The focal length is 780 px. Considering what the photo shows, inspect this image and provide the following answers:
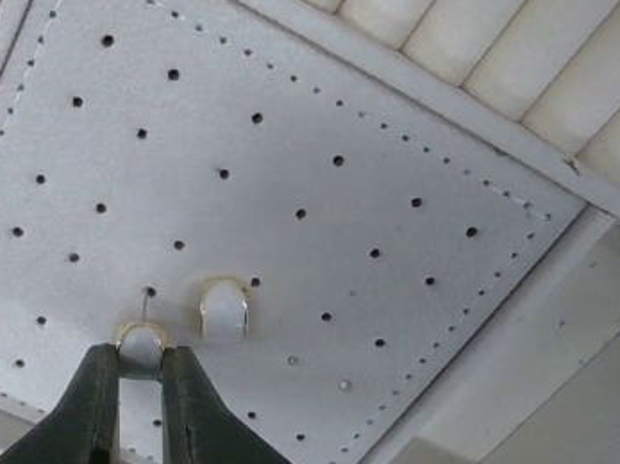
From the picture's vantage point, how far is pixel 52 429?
95 millimetres

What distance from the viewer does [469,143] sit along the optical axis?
0.14m

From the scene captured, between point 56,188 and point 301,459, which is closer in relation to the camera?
point 56,188

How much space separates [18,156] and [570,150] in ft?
0.32

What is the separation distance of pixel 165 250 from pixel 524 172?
0.06 m

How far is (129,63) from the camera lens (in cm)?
12.6

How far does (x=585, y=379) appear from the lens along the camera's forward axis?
0.676 ft

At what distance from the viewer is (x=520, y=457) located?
0.21 m

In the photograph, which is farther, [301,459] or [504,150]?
[301,459]

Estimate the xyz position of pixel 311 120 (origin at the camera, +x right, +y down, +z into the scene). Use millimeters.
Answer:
(0, -19, 136)

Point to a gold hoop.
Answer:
[142,341]

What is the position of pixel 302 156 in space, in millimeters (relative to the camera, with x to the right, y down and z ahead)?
(-2, -13, 138)

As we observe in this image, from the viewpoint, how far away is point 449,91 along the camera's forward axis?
13.5 cm

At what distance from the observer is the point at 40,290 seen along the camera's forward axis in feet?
0.47

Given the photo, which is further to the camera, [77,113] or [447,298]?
[447,298]

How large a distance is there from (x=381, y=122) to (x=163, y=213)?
0.04 meters

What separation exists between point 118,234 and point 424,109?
0.189ft

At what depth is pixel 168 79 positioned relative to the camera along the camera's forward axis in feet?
0.42
